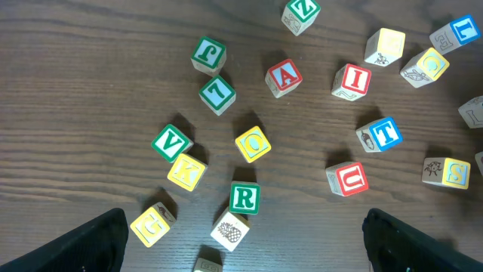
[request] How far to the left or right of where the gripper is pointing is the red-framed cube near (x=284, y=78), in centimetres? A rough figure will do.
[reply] Close to 4 centimetres right.
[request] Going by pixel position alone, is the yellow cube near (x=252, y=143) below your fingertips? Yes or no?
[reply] No.
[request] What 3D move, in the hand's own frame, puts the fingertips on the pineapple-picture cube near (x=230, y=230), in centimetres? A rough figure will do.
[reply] Move 1 centimetre left, 12 centimetres down and 11 centimetres forward.
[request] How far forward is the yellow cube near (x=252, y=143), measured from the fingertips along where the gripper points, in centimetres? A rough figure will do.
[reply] That'd be 16 centimetres.
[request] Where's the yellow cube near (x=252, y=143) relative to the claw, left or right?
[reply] Pretty sure it's right.
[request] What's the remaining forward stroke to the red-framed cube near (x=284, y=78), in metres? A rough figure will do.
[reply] Estimated 0.20 metres.
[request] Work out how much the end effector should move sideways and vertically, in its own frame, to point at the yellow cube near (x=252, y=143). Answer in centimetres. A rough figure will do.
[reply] In the gripper's frame, pointing the fingers straight at the yellow cube near (x=252, y=143) calls for a shift of 1 centimetre right and 5 centimetres down.
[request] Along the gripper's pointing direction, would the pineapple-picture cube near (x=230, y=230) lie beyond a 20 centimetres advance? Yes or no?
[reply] no
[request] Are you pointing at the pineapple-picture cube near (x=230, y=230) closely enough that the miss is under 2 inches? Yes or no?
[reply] no
